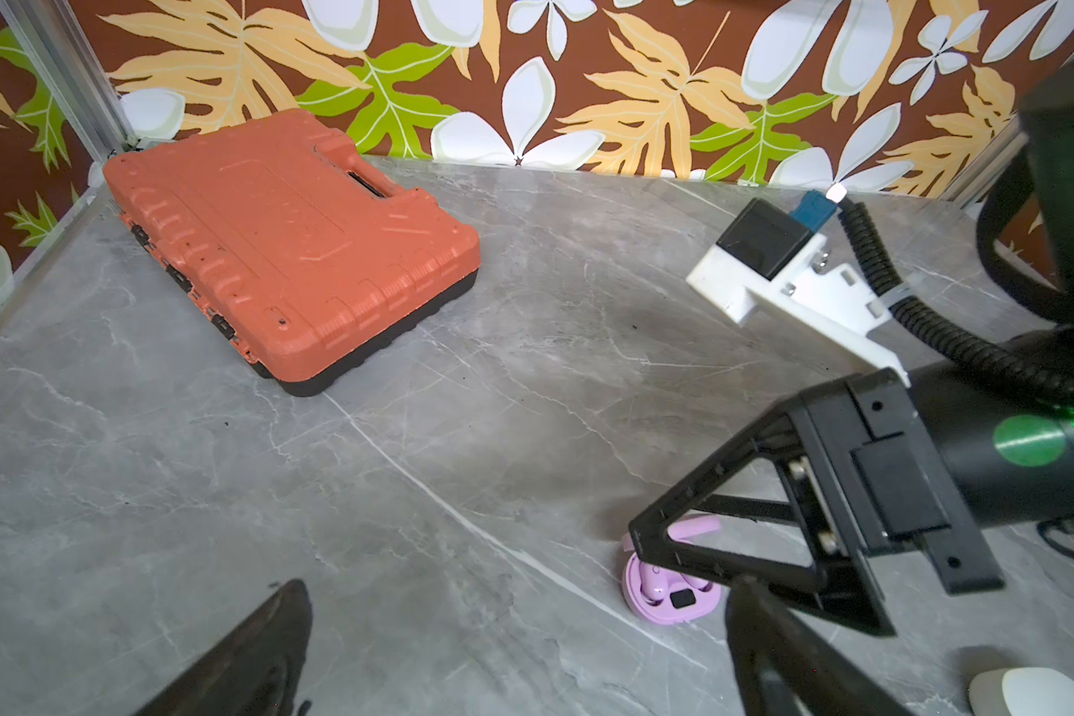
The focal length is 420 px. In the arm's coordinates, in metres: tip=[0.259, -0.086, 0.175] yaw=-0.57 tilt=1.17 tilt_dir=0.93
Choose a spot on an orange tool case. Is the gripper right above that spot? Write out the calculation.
Orange tool case: pixel (314, 257)
Spot straight below the gripper: (466, 687)
Gap right in the image ≈ -0.132 m
Gap up in the image ≈ 0.240 m
Image right, in the arm's axes = (cos(yaw), sin(yaw)) = (cos(-0.57), sin(-0.57)) = (0.842, -0.540)
Image up, in the arm's axes = (-sin(yaw), cos(yaw)) = (0.540, 0.842)
Move = gap right · image right + gap up · image up = -0.132 · (0.842, -0.540) + 0.240 · (0.540, 0.842) = (0.018, 0.273) m
New position = tip + move = (0.259, -0.086) + (0.018, 0.273) = (0.277, 0.187) m
Length of the move = √(0.018² + 0.273²) = 0.274 m
Lined up (within 0.02 m)? 0.274 ≥ 0.02, so no
